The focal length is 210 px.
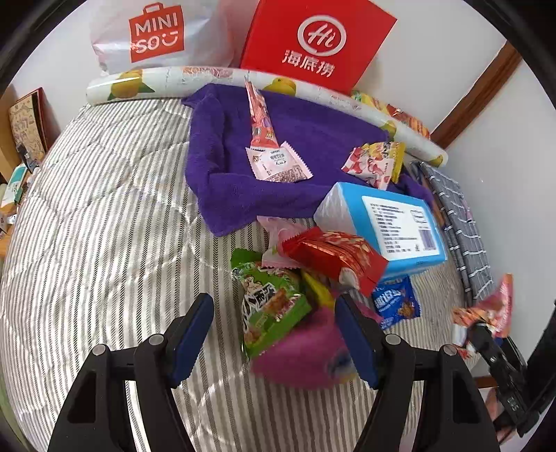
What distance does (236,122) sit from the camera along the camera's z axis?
25.5 centimetres

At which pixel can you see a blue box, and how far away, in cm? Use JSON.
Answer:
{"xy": [392, 226], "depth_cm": 17.8}

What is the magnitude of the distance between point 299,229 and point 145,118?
0.865 feet

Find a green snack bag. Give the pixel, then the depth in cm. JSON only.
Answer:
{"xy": [267, 306], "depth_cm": 12.3}

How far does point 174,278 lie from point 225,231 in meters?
0.060

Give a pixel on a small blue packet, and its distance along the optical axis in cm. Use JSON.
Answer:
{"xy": [394, 302], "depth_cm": 19.6}

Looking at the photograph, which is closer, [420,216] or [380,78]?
[420,216]

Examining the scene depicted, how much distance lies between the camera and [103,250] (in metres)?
0.143

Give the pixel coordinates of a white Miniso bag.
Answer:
[156,31]

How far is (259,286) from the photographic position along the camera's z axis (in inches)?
5.31

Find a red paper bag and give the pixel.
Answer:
[316, 45]

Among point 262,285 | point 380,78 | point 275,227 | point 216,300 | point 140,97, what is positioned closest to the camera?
point 262,285

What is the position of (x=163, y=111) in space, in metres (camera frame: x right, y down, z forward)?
(-0.164, -0.193, 0.241)

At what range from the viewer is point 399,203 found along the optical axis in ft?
0.656

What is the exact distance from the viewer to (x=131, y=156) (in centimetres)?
19.3

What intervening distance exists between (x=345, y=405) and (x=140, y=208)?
10.50 inches

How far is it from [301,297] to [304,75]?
0.387 metres

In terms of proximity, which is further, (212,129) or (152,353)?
(212,129)

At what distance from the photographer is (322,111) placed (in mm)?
312

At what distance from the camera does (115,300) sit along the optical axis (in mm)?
131

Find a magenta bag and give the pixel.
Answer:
(306,351)

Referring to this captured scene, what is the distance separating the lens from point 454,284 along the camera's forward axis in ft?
0.909

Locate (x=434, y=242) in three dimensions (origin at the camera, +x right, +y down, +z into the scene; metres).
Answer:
(0.186, 0.001, 0.198)
